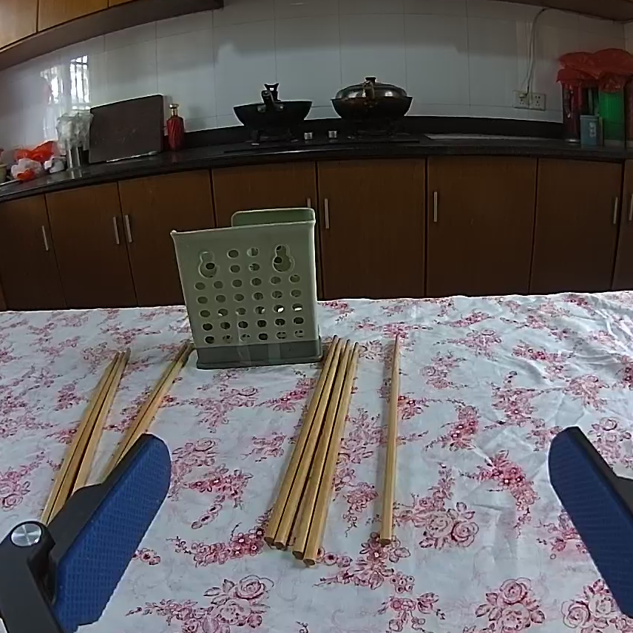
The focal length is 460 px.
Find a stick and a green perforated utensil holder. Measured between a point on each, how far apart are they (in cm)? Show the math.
Stick: pixel (306, 430), depth ≈ 35.0 cm
Green perforated utensil holder: pixel (248, 276), depth ≈ 41.9 cm
Offset across the image ≈ 14.0 cm
Depth offset = 41.9 - 35.0 = 6.9 cm
Distance = √(offset across the image² + depth offset²) = √(14.0² + 6.9²) = 15.6 cm
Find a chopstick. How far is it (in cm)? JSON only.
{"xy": [310, 549], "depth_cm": 24.3}
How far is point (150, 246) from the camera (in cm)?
162.4
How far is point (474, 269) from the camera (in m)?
1.70
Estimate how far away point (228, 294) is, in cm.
42.4
